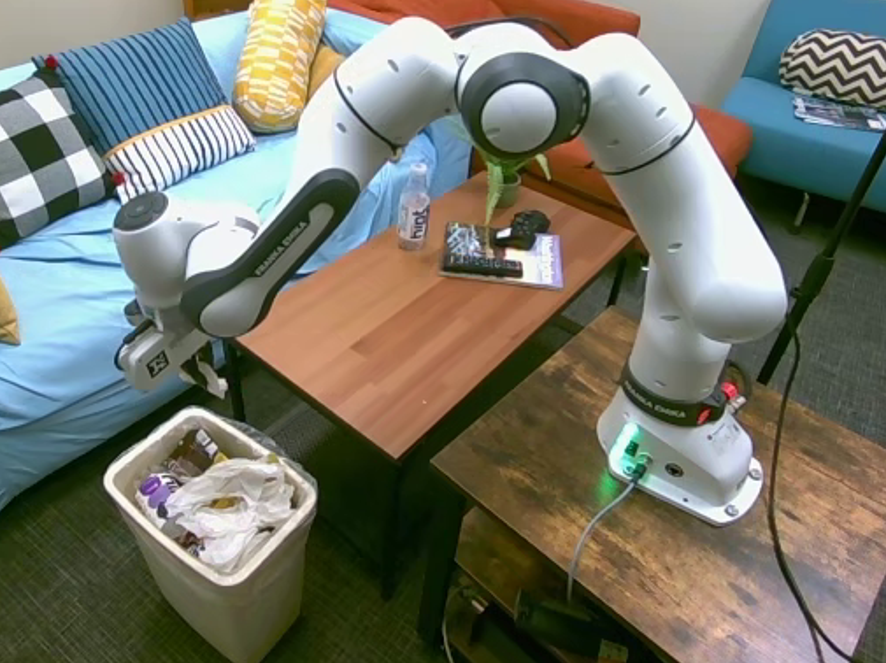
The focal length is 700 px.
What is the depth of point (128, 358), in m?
0.893
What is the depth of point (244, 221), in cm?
85.0
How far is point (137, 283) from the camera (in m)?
0.849
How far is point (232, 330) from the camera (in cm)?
79.5
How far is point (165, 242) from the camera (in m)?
0.817
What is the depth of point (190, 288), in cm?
78.3
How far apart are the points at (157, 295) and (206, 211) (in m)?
0.124
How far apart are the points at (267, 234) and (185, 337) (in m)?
0.278
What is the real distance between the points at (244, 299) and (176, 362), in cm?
23.8
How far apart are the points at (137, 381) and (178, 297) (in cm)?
13.2
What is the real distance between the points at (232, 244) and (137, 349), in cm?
20.8
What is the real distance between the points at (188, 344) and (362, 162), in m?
0.391
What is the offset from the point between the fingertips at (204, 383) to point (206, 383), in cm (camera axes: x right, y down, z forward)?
0.6, -0.3, -1.7
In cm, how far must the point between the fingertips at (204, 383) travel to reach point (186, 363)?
8.3
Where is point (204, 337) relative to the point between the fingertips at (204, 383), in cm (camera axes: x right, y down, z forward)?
1.7, -7.8, -7.4
